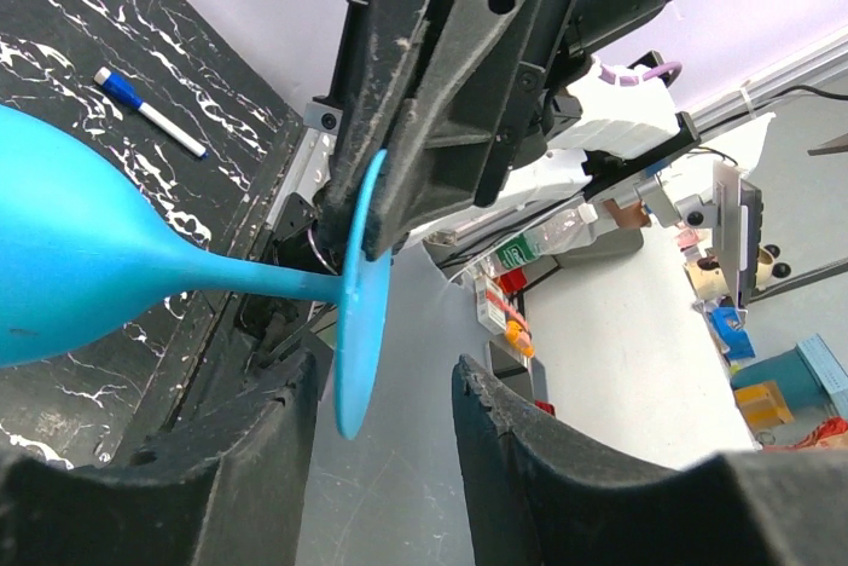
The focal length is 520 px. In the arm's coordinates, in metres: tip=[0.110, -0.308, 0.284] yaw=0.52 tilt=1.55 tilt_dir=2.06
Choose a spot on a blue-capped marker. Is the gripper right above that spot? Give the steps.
Blue-capped marker: at (110, 79)
Spot straight below the gripper: (5, 519)
Gap right in the picture ≈ -0.068 m, after correcting for the viewing angle (in raw pixels, the point is right of the landing spot)
Gap up in the picture ≈ 0.342 m
Picture right, in the arm's axes = (cos(yaw), sin(yaw)) = (cos(0.52), sin(0.52)) = (0.868, 0.497)
Picture up, in the arm's axes = (-sin(yaw), cos(yaw)) = (-0.497, 0.868)
Move = gap right × picture right + gap up × picture up = -0.068 × (0.868, 0.497) + 0.342 × (-0.497, 0.868) = (-0.229, 0.263) m
Target = tip + move = (0.110, -0.308) + (-0.229, 0.263) = (-0.119, -0.045) m
Distance to move = √((-0.229)² + 0.263²) = 0.349 m
Lined up (within 0.02 m)? 0.349 ≥ 0.02, so no
